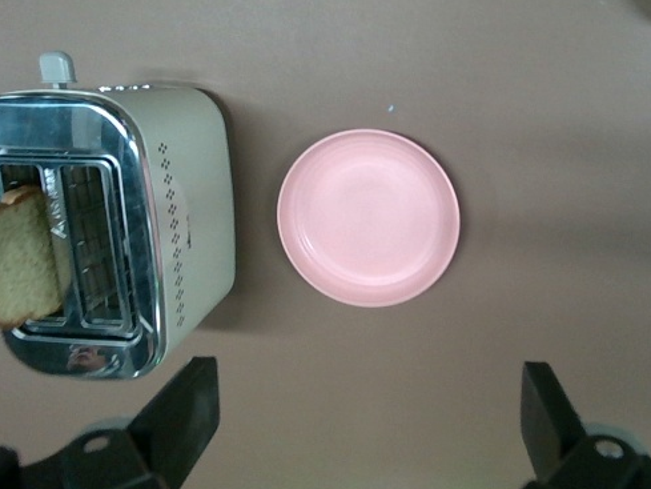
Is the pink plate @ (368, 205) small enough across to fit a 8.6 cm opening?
No.

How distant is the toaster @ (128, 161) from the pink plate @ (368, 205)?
25.0 cm.

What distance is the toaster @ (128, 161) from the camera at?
39.9 cm.

